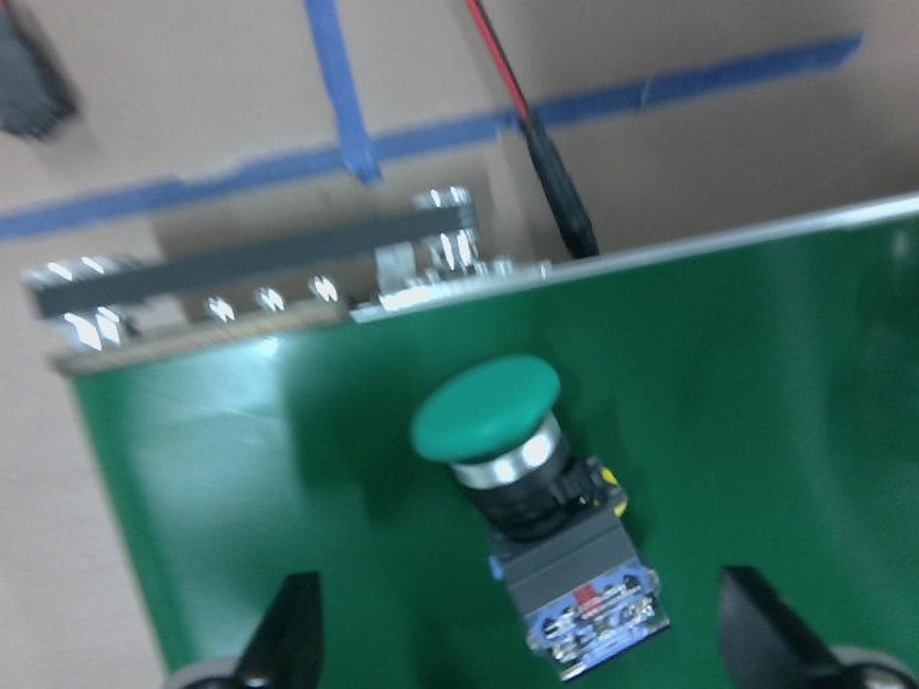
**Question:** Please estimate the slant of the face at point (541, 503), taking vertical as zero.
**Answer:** About 83 degrees

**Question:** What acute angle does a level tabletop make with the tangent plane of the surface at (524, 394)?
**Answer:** About 32 degrees

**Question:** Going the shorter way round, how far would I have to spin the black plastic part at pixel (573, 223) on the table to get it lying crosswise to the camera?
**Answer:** About 64 degrees

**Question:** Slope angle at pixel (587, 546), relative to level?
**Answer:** About 5 degrees

